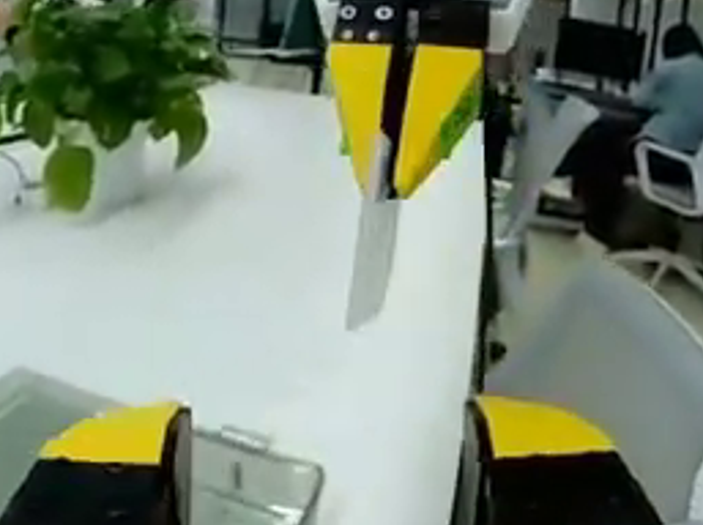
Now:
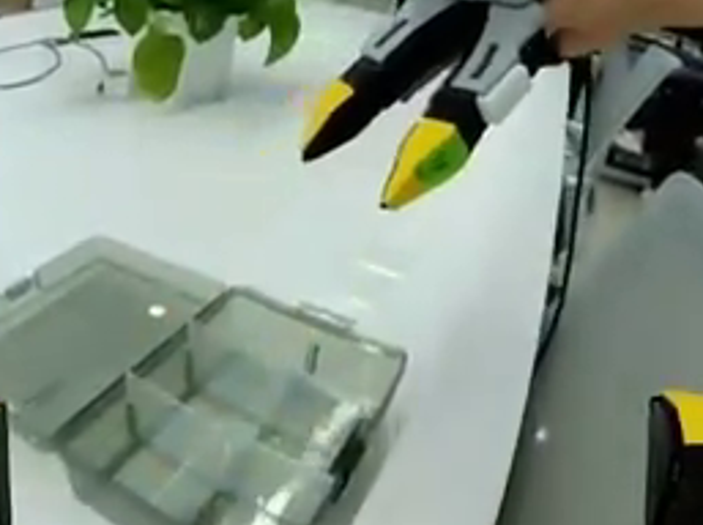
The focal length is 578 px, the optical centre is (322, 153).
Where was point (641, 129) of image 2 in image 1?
[569, 176]
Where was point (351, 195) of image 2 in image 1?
[262, 303]
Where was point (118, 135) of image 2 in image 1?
[35, 252]
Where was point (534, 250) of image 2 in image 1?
[454, 346]
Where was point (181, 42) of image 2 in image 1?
[90, 153]
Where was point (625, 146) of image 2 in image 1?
[555, 194]
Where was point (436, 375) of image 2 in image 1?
[356, 486]
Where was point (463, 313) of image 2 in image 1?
[385, 412]
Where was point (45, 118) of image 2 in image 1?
out of view
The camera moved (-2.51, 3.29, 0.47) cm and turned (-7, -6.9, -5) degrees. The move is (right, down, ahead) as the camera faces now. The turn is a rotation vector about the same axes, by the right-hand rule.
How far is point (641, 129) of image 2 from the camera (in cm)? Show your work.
Same point in image 1: (569, 176)
Lens distortion: too large to triangulate
Depth ≈ 269.8 cm
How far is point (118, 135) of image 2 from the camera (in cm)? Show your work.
Same point in image 1: (35, 252)
Lens distortion: too large to triangulate
Depth ≈ 63.5 cm
